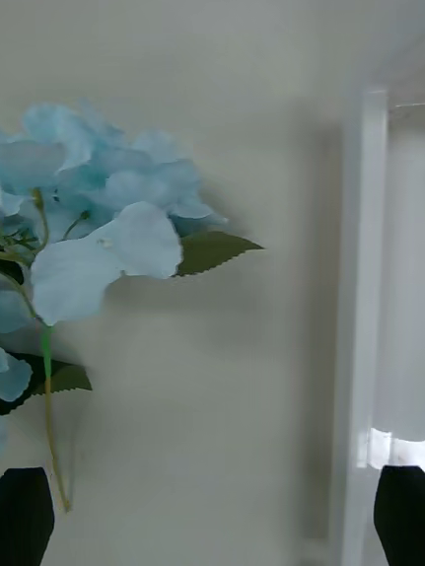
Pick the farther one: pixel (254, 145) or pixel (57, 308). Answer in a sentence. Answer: Ranking pixel (254, 145) and pixel (57, 308) by depth, the farther comes out as pixel (254, 145).
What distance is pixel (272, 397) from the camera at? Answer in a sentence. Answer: By my estimate, pixel (272, 397) is 26.1 cm from the camera.
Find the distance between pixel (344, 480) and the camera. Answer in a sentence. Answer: Seen from the camera, pixel (344, 480) lies at a depth of 22.6 cm.
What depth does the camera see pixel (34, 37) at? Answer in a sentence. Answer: By my estimate, pixel (34, 37) is 23.4 cm from the camera.
